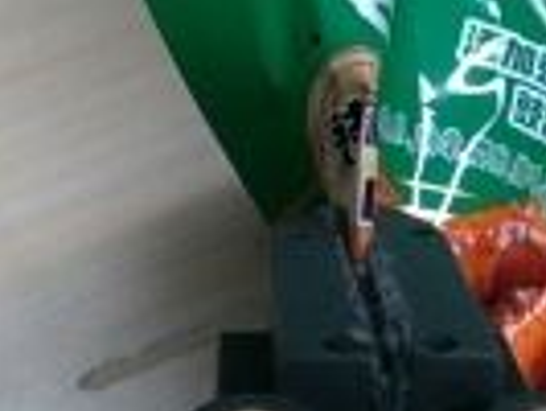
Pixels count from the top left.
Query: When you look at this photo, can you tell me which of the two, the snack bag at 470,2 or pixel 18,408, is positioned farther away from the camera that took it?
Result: pixel 18,408
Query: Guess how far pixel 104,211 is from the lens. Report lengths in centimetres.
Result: 18.7
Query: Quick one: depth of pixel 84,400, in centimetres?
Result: 16.4
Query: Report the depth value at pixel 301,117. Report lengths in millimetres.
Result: 123
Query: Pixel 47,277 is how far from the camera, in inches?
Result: 7.0
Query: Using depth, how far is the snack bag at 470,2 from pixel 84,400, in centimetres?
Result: 9.7
